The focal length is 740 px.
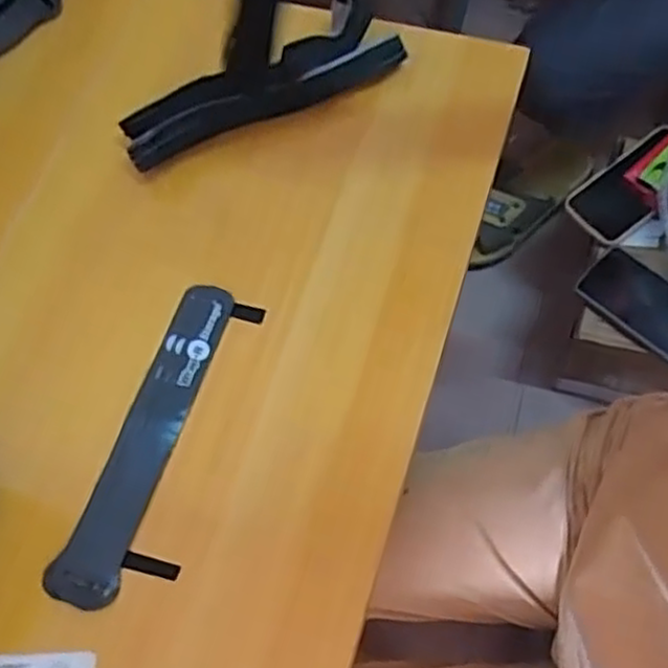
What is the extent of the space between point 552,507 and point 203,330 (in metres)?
0.25

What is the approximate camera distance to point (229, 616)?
0.41m

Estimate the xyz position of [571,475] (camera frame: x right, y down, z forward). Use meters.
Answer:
(0.154, 0.092, 0.465)

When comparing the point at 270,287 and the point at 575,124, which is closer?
the point at 270,287

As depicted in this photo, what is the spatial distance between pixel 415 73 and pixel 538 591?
0.37 m

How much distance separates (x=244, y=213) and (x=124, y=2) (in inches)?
8.58

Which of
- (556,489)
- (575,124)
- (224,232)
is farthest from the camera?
(575,124)

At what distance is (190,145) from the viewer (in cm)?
51.3

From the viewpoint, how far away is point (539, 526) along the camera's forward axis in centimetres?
46.1

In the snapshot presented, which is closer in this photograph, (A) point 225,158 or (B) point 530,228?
(A) point 225,158

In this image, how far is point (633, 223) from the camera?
2.617 feet

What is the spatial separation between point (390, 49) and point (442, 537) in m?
0.34

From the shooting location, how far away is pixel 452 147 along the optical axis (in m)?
0.51

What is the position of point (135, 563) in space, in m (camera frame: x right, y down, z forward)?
(-0.110, 0.128, 0.414)

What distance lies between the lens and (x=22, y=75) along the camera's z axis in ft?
1.92

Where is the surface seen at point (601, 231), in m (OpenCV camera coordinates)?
(0.296, -0.113, 0.807)

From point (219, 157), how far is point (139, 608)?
0.29 m

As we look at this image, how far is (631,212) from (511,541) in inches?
19.05

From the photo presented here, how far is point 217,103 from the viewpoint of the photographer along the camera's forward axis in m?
0.51

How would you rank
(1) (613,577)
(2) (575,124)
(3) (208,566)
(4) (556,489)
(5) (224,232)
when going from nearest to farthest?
(1) (613,577), (3) (208,566), (4) (556,489), (5) (224,232), (2) (575,124)

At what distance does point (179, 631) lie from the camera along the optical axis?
40.3cm

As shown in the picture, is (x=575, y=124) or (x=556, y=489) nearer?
(x=556, y=489)

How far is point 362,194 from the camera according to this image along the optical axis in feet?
1.65
